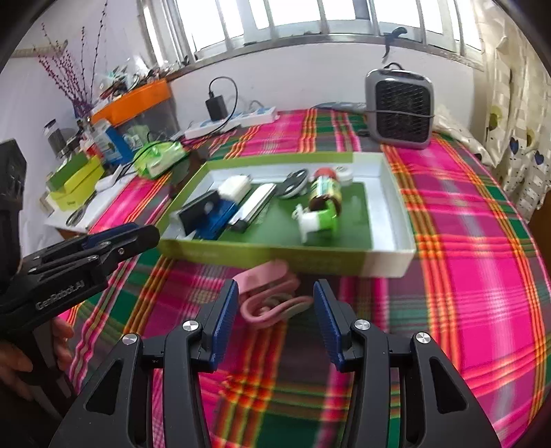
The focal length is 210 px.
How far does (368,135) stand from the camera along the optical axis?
0.33 meters

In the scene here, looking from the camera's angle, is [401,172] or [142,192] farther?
[142,192]

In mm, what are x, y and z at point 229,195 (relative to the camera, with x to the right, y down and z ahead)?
(-50, -41, 235)

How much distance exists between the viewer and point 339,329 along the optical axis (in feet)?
0.24

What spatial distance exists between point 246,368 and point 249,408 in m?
0.03

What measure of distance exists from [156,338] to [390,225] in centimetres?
20.5

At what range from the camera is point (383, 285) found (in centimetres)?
14.9

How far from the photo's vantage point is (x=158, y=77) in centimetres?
45.3

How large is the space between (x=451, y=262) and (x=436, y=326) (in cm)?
6.6

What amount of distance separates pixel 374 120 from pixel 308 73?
311 mm

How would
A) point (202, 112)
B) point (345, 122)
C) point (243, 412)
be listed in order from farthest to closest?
1. point (202, 112)
2. point (345, 122)
3. point (243, 412)

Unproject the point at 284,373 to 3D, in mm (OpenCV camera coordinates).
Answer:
(7, 96, 119)

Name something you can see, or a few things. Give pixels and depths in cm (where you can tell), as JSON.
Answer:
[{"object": "pink clip", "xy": [268, 297], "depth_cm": 14.9}, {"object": "plaid cloth", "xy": [482, 275]}]

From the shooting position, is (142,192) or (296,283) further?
(142,192)

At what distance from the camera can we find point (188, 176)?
0.32 meters

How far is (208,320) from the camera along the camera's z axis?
8.2 cm

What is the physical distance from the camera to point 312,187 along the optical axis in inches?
8.11

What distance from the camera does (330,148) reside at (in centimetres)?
31.5
